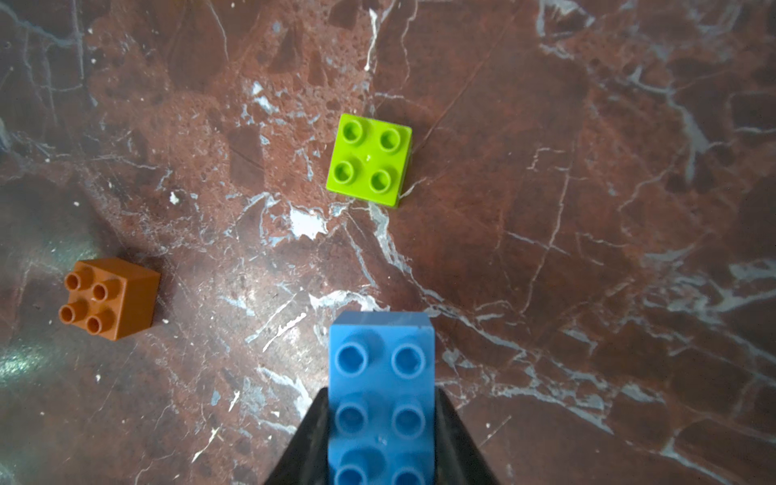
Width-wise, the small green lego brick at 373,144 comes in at 33 mm.
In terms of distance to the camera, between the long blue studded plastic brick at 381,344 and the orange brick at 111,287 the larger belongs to the orange brick.
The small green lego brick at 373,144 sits 118 mm from the camera.
